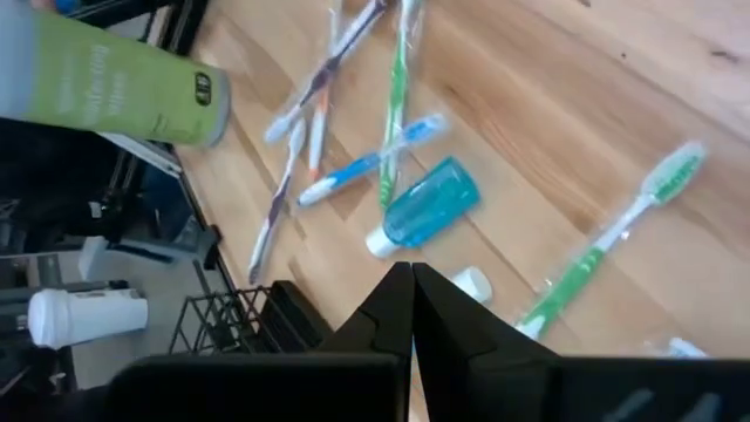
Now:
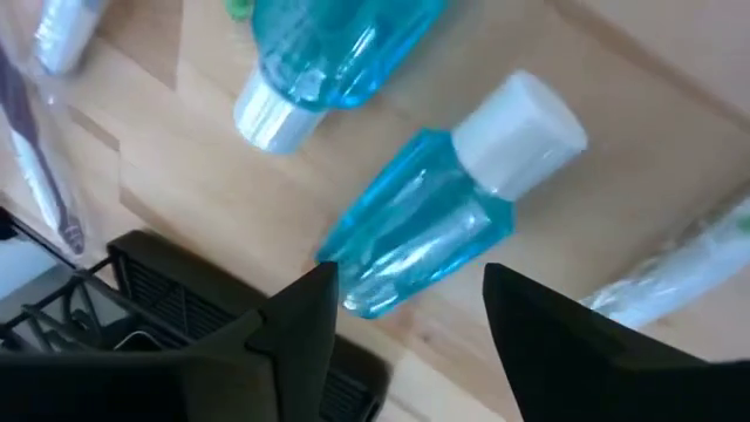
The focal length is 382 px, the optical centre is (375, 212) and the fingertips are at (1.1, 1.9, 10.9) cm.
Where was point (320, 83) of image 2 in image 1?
[401, 235]
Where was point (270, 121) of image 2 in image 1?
[378, 243]
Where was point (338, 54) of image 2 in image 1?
[408, 227]
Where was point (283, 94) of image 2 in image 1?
[387, 235]
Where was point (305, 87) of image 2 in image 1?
[395, 235]
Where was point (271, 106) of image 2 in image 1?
[381, 238]
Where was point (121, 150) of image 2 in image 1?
[305, 240]
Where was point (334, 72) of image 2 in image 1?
[405, 233]
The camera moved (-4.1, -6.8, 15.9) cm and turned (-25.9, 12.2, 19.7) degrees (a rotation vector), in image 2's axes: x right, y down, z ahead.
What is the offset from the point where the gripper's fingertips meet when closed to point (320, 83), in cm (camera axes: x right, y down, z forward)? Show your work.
Same point in image 1: (401, 235)
Lens distortion: small
Without the rotation = (401, 235) rotated by (25.9, -12.2, -19.7) degrees = (293, 60)
Parallax in x = 293 - 320 = -27 px
Pixels from centre = 293 - 375 = -82 px
Depth = (focal length * move right - pixels from centre * move ahead) / parallax = (382 * (-4.1) - (-82) * 15.9) / (-27) = (-1566.2 - (-1303.8)) / (-27) = -262.4 / (-27) = 9.7 cm
Right of the camera = (x - centre x) * depth / focal length = (320 - 375) * 9.7 / 382 = -1.4 cm
Down from the camera = (y - centre y) * depth / focal length = (83 - 212) * 9.7 / 382 = -3.3 cm
Offset = (right, down, depth) - fingertips = (-1.4, -3.3, 9.7) - (1.1, 1.9, 10.9) = (-2.5, -5.2, -1.2) cm
Would closing now pinch that exact spot? no
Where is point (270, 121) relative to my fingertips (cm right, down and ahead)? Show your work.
Same point in image 1: (378, 243)
Lens distortion: small
Without the rotation = (378, 243) rotated by (25.9, -12.2, -19.7) degrees = (273, 77)
Parallax in y = 77 - 121 = -44 px
Pixels from centre = 77 - 212 = -135 px
Depth = (focal length * move down - pixels from centre * move ahead) / parallax = (382 * (-6.8) - (-135) * 15.9) / (-44) = (-2597.6 - (-2146.5)) / (-44) = -451.1 / (-44) = 10.3 cm
Right of the camera = (x - centre x) * depth / focal length = (270 - 375) * 10.3 / 382 = -2.8 cm
Down from the camera = (y - centre y) * depth / focal length = (121 - 212) * 10.3 / 382 = -2.5 cm
Offset = (right, down, depth) - fingertips = (-2.8, -2.5, 10.3) - (1.1, 1.9, 10.9) = (-3.9, -4.4, -0.6) cm
Would closing now pinch that exact spot? no
